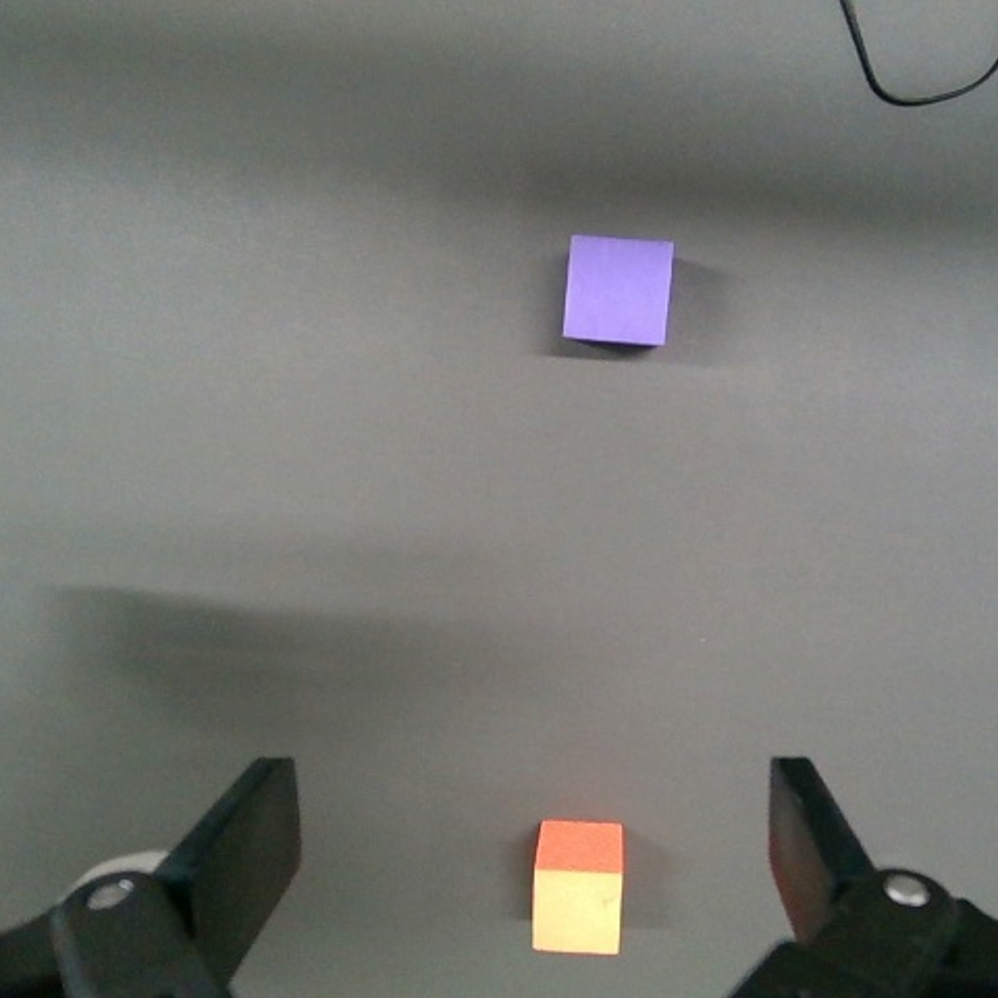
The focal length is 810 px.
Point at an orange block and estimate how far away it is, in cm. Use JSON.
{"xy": [576, 888], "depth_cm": 54.2}
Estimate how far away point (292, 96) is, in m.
0.52
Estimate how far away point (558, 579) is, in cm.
56.6
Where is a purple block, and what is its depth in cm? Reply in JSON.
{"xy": [618, 287], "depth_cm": 47.6}
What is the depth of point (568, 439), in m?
0.55
